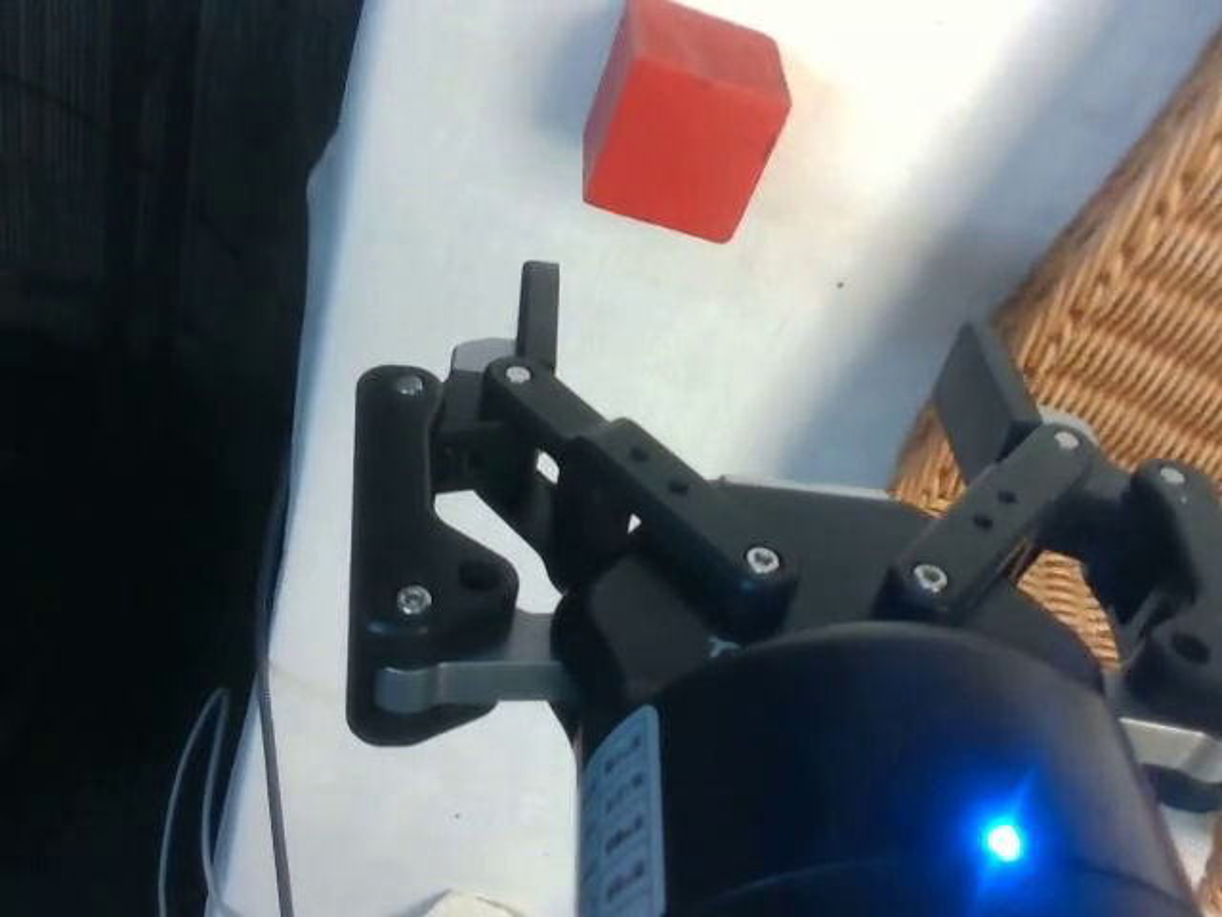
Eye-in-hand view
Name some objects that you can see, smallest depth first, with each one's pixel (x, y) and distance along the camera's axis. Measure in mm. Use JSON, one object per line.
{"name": "red cube", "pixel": [688, 113], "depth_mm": 336}
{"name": "brown wicker basket", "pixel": [1117, 327], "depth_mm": 433}

